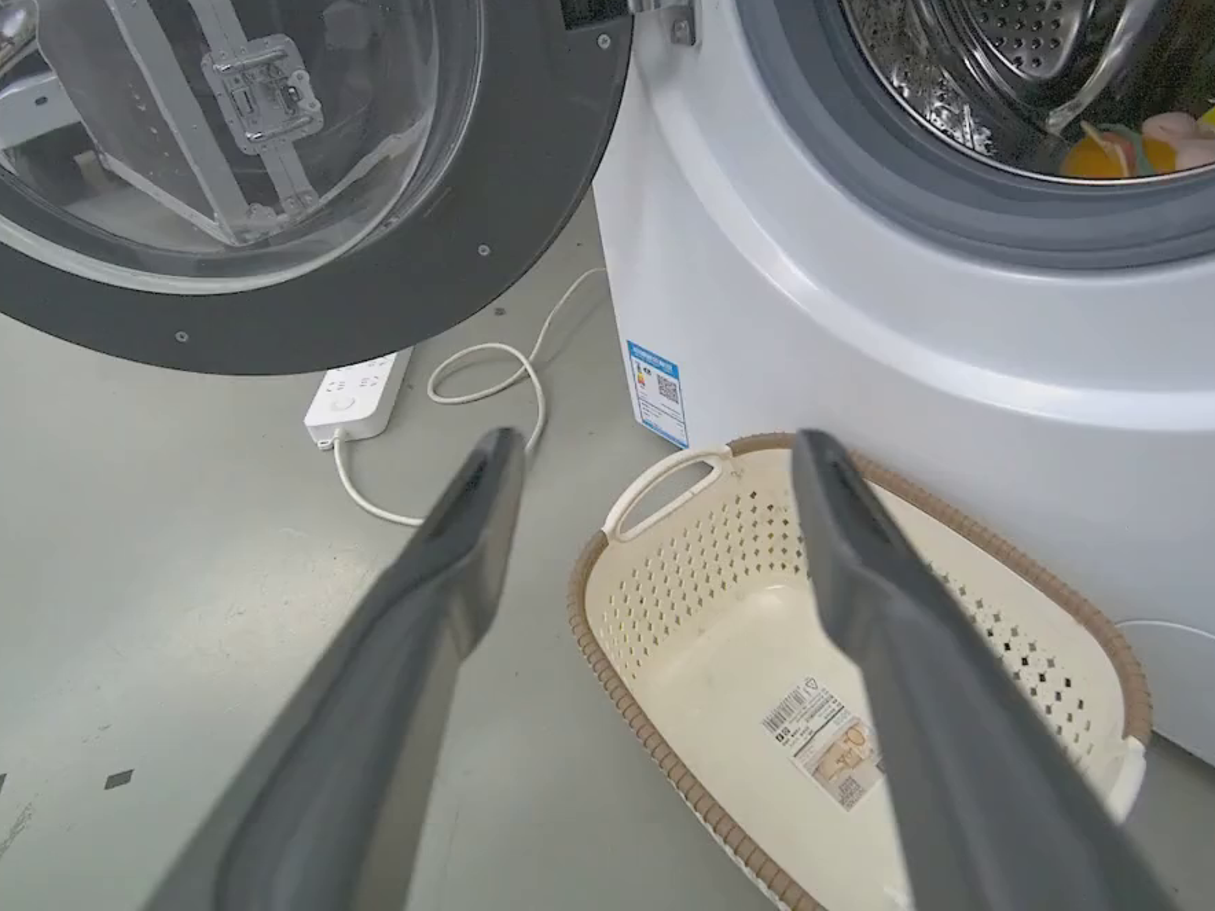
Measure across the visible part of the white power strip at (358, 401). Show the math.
Physical span ≈ 11.5 cm
Edges: (306, 417), (399, 389)
Span in the image = √((399 − 306)² + (417 − 389)²) = 97 px
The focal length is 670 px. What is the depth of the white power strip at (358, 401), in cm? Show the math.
Distance from the camera = focal length × physical span ÷ span in the image = 670 × 11.5 ÷ 97 = 79.4 cm
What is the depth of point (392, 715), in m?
0.067
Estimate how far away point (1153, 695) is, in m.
0.408
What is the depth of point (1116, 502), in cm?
36.0
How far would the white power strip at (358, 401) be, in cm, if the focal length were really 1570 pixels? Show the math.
Distance from the camera = focal length × physical span ÷ span in the image = 1570 × 11.5 ÷ 97 = 186.1 cm
